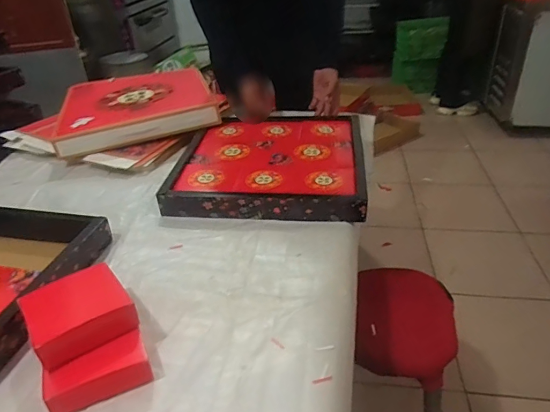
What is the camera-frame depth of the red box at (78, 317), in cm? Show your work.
Opposite edges: (29, 340), (127, 291)
Physical span across the line of sight ~ 15.6 cm
Apparent span = sqrt((127 - 29)**2 + (340 - 291)**2) = 110 px
Focal length ~ 430 px
Distance = focal length * physical span / apparent span = 430 * 15.6 / 110 = 61.0 cm
